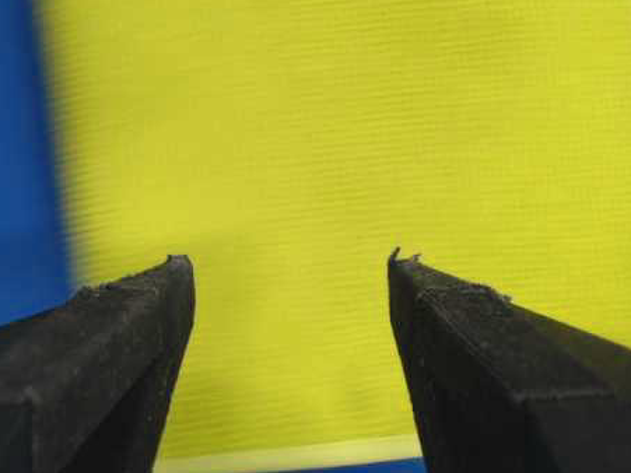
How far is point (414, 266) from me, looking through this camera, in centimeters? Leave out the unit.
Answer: 15.6
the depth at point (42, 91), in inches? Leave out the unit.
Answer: 7.9
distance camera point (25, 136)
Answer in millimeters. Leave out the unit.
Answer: 201
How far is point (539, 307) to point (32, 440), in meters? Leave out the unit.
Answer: 0.135
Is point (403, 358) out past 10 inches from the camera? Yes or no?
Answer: No.
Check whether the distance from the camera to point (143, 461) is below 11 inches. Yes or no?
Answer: Yes.
